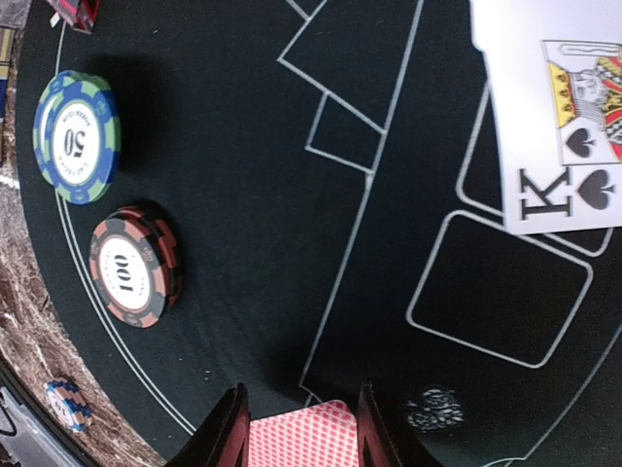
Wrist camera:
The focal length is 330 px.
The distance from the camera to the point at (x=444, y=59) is 0.07m.
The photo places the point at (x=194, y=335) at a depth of 0.11m.
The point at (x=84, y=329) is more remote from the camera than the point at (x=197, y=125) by 0.05m.
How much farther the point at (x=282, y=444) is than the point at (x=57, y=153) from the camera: 0.02m.
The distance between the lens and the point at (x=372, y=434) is 0.07m.
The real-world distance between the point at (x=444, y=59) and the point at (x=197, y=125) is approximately 0.07m.
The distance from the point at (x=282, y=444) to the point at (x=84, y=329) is 0.11m.
